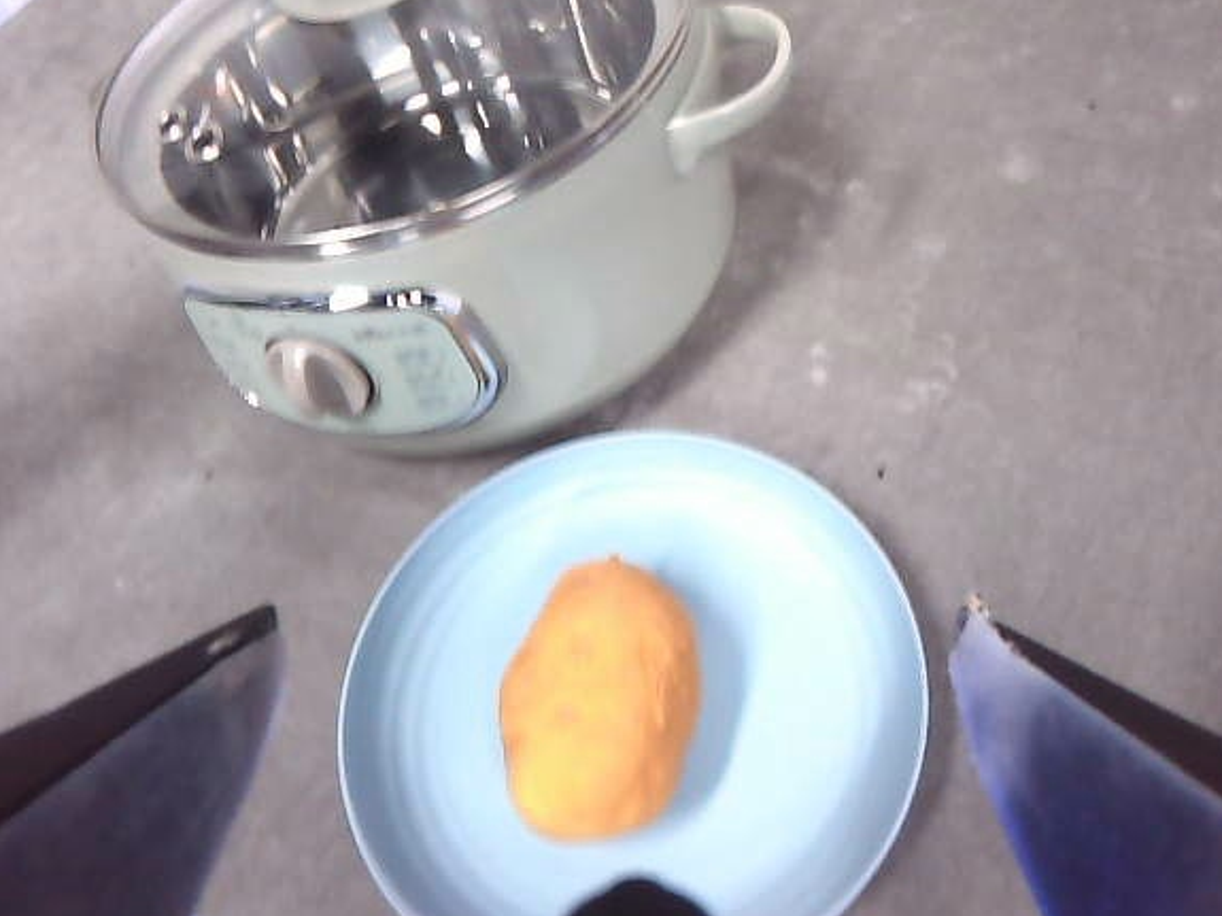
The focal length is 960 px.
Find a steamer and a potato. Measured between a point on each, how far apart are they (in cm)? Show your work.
Steamer: at (566, 260), depth ≈ 34.3 cm
Potato: at (600, 693), depth ≈ 29.4 cm
Gap in the image plane ≈ 14.3 cm
Depth gap = 34.3 − 29.4 = 4.9 cm
Total distance = √(gap in the image plane² + depth gap²) = √(14.3² + 4.9²) = 15.1 cm
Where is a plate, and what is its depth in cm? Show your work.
Position in the image: (819, 621)
Edges: (341, 694), (927, 694)
Size in pixels = 927 − 341 = 586 px
True size ≈ 20.3 cm
Depth = focal length × true size / size in pixels = 960 × 20.3 / 586 = 33.3 cm
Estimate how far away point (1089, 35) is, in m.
0.51
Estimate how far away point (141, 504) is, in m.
0.45
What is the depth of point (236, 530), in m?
0.43
